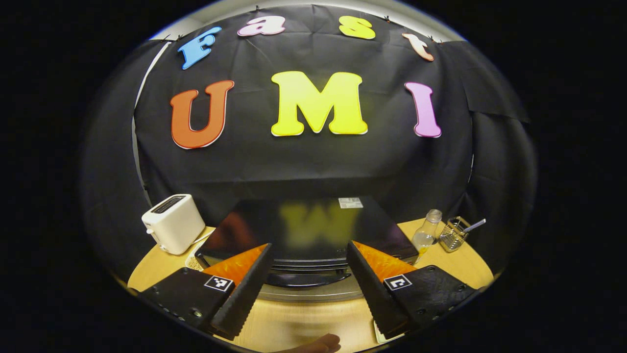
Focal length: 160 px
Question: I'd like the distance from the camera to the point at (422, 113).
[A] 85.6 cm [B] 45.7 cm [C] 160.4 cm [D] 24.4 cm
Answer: B

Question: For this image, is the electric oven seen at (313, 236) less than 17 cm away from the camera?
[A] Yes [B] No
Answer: B

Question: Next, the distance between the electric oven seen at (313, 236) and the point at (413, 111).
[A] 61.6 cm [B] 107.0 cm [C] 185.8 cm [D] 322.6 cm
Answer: A

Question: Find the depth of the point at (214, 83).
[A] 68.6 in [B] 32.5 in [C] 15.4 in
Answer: C

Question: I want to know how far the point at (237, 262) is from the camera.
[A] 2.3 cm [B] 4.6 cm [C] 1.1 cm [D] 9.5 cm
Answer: D

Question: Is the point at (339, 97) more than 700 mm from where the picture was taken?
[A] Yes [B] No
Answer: B

